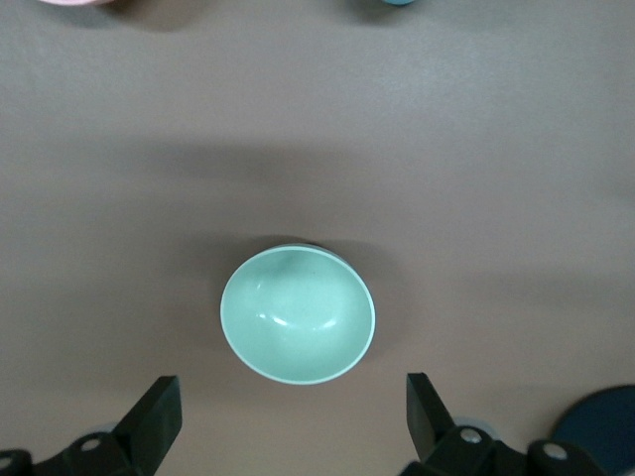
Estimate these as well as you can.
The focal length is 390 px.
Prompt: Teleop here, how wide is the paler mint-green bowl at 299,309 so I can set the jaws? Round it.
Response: 13 centimeters

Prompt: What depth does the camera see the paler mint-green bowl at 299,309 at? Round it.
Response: 38 centimeters

